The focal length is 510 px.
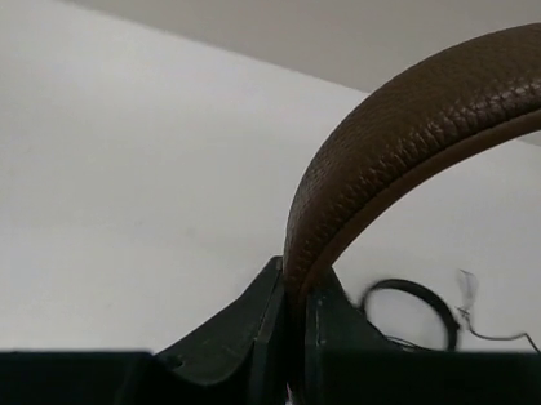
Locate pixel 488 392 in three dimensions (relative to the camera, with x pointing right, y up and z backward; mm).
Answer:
(14, -12, -31)

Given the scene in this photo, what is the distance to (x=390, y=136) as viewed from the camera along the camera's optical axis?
0.310 feet

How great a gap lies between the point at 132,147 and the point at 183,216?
4.38 inches

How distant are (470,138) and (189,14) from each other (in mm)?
730

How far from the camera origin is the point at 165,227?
25.05 inches

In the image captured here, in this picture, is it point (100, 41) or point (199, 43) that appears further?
point (199, 43)

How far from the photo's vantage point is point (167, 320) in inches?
23.26

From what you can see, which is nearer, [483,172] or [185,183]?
[185,183]

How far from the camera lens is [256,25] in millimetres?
756

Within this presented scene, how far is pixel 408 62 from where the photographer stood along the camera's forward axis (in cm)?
79.2

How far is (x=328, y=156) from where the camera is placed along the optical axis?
109 mm

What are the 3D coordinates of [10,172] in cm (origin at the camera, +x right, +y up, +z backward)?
(-29.4, 3.4, -60.6)

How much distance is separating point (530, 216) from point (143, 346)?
2.212 ft

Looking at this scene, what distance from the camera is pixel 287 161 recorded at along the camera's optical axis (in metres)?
0.734

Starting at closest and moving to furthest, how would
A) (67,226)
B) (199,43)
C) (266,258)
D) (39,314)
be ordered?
(39,314) < (67,226) < (266,258) < (199,43)

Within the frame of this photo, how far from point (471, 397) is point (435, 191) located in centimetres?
81.6

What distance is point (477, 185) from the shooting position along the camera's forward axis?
2.762 feet

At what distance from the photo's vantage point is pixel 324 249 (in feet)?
0.344

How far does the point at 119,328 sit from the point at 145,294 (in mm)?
46

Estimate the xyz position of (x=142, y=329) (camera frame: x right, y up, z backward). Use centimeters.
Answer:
(-14.1, -14.2, -57.8)

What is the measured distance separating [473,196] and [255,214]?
1.279 ft

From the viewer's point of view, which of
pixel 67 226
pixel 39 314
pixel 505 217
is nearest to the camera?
pixel 39 314

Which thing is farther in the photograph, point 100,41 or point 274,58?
point 274,58
